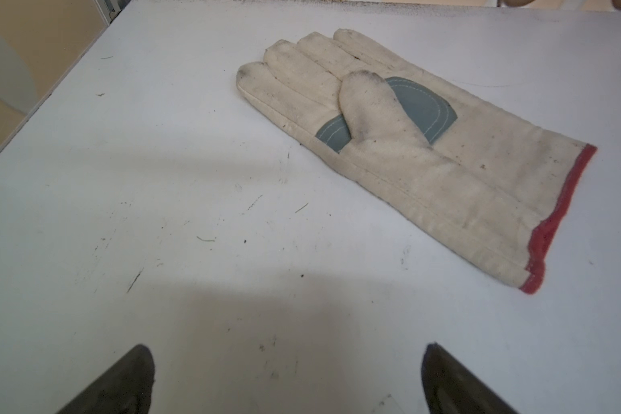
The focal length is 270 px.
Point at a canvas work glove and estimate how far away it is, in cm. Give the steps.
Pixel: (478, 174)
Edges: (242, 66), (560, 220)
Span in the image = √((560 - 242)² + (220 - 66)²) = 353 px
Physical span ≈ 24.1 cm
Distance = focal length × physical span / span in the image = 270 × 24.1 / 353 = 18.4 cm
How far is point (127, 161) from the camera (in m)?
0.203
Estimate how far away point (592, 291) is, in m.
0.148
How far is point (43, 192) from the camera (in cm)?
19.0
